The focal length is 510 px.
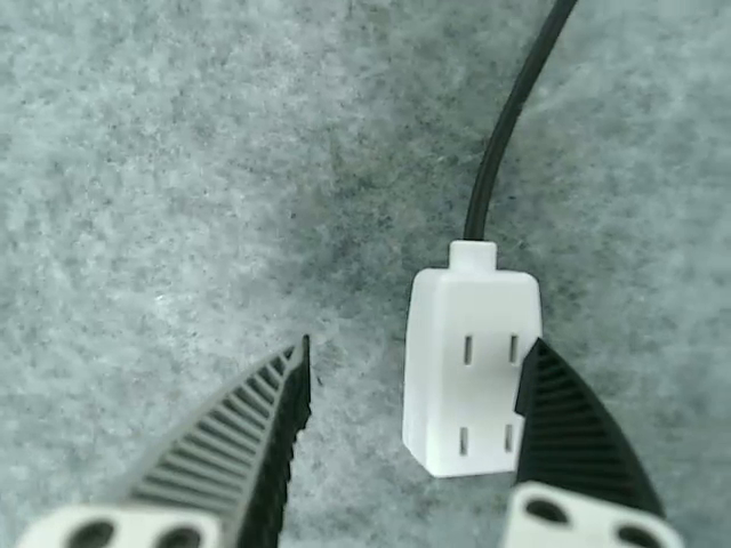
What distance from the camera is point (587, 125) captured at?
13.3cm

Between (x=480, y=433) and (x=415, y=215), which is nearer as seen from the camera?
(x=480, y=433)

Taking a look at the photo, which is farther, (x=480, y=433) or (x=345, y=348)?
(x=345, y=348)

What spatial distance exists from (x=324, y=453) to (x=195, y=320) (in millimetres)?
53

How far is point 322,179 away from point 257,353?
0.172ft

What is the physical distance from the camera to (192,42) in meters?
0.141

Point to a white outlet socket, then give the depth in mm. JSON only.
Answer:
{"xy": [471, 365], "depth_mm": 119}

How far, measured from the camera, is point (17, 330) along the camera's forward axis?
152 millimetres

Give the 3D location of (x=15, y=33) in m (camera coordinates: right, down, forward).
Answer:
(-0.098, -0.068, 0.145)

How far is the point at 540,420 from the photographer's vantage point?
9.4cm

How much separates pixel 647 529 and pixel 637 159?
95mm

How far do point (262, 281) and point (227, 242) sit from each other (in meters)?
0.014

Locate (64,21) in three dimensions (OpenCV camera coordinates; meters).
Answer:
(-0.083, -0.070, 0.143)

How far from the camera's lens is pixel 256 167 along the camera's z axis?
142mm

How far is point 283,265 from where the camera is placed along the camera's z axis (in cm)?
14.4

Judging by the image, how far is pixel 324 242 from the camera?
0.142 metres

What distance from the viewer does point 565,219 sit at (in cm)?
13.6
